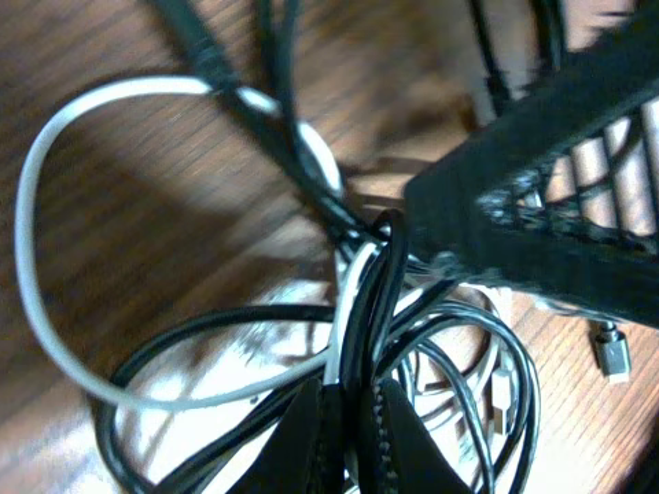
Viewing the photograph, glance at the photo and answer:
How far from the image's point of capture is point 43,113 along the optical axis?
0.338 ft

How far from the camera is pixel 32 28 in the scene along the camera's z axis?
10.0 centimetres

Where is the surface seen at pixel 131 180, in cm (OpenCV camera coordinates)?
(-4.9, -1.6, 11.2)

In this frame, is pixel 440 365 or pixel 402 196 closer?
pixel 402 196

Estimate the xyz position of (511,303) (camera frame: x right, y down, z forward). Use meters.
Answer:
(0.071, 0.022, 0.169)

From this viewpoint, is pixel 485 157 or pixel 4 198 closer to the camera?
pixel 485 157

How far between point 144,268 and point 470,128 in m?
0.112

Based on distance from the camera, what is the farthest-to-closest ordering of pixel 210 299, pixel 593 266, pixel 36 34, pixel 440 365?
pixel 440 365 > pixel 210 299 > pixel 36 34 > pixel 593 266

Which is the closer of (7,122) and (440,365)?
(7,122)

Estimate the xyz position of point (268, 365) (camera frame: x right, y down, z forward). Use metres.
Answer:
(-0.018, 0.035, 0.133)

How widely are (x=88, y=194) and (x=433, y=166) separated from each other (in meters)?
0.082

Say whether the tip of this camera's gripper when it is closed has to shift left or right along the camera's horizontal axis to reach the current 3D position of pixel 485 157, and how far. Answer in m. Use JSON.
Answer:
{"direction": "right", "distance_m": 0.021}

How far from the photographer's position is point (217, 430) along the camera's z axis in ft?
0.424

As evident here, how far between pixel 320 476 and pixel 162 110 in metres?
0.092

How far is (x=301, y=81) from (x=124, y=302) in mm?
76

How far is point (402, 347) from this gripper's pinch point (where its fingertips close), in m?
0.048

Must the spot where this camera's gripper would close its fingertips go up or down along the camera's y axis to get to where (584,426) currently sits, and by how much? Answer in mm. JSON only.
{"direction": "down", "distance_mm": 49}

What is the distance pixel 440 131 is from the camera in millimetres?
147

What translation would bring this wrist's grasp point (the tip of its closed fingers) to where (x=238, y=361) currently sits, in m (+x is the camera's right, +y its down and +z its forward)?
(-0.030, -0.001, 0.034)

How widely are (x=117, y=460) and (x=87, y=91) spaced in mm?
92

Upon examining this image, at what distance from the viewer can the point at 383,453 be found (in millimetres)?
67

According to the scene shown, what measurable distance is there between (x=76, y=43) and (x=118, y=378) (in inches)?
3.19

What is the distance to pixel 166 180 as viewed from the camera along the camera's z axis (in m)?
0.115

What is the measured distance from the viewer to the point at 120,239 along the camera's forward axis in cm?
11.3

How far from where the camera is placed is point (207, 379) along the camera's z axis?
12.6cm

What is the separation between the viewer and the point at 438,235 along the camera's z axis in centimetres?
7.6

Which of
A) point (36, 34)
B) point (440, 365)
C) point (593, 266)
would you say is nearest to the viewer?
point (593, 266)
